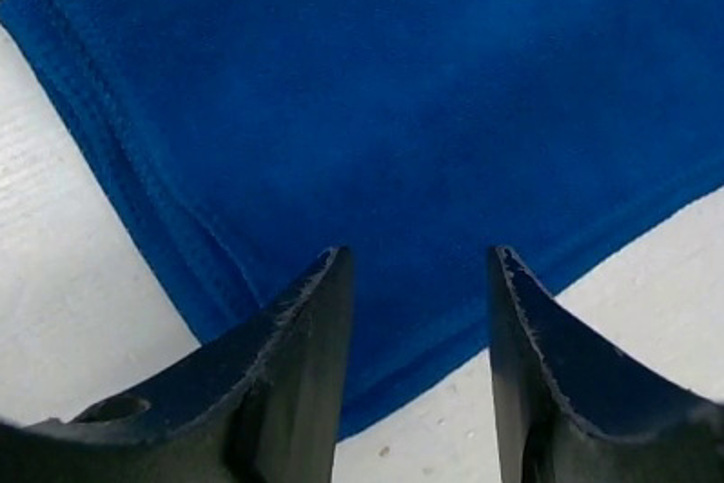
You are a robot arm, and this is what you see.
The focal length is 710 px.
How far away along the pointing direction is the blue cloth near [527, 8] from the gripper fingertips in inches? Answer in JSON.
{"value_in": 4.0}
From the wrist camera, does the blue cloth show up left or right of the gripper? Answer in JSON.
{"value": "right"}
